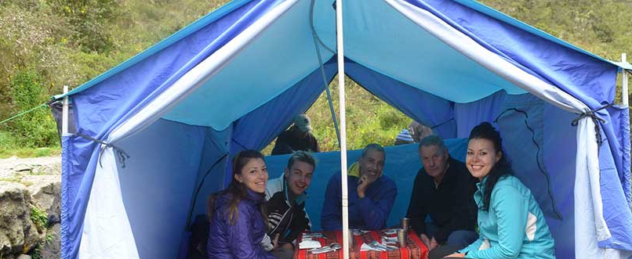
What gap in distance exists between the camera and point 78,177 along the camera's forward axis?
2793 millimetres

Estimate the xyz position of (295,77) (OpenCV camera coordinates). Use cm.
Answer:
(-17, -42, 498)

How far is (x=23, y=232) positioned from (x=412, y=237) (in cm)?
230

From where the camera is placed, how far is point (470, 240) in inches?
148

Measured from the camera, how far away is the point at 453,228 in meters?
3.85

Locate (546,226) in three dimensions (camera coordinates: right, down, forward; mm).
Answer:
(1109, 467, 2949)

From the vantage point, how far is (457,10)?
2.82 m

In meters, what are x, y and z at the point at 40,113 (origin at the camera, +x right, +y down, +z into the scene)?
(-3.75, -0.22, 8.50)

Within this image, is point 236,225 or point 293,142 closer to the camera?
point 236,225

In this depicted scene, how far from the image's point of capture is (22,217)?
3.76 metres

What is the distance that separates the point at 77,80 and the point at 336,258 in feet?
25.8

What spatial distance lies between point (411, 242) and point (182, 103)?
60.0 inches

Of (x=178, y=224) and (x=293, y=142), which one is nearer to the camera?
(x=178, y=224)

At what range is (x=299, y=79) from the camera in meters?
5.20

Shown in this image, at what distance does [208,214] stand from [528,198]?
1.64m

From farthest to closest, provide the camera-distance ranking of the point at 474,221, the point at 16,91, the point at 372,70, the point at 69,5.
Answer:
the point at 69,5
the point at 16,91
the point at 372,70
the point at 474,221

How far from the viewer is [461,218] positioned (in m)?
3.87

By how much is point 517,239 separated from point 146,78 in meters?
1.85

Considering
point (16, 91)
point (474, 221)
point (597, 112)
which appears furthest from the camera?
point (16, 91)

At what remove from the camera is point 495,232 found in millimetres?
3037

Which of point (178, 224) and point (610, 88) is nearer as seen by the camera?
point (610, 88)

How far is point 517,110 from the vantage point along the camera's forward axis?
4217 mm

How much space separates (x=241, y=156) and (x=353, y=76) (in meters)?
2.30
